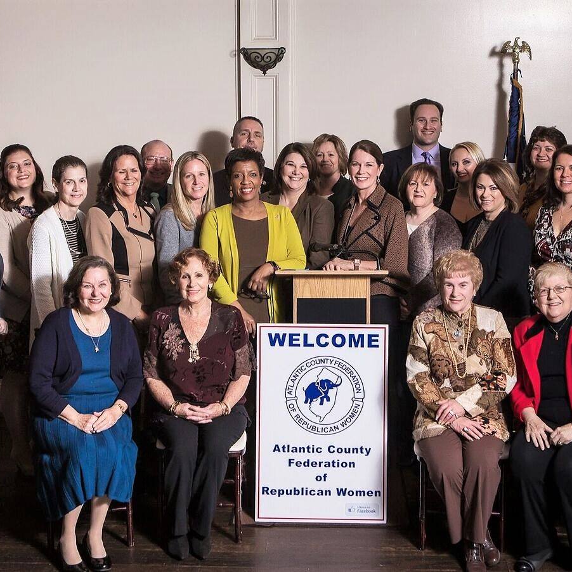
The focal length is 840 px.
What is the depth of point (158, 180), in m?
4.652
